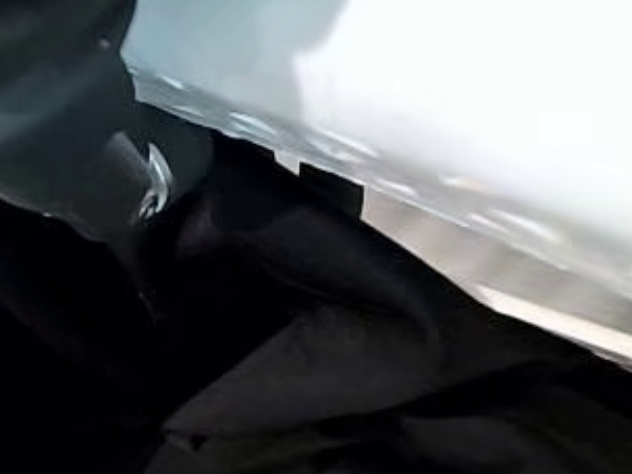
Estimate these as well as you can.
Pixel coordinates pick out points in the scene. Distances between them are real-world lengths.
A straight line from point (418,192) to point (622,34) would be 0.03 m long.
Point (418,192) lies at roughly 0.09 m from the camera.
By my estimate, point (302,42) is 0.08 m from the camera.
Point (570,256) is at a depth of 0.08 m.
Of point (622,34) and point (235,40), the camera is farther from point (235,40).
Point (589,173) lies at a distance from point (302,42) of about 0.03 m.
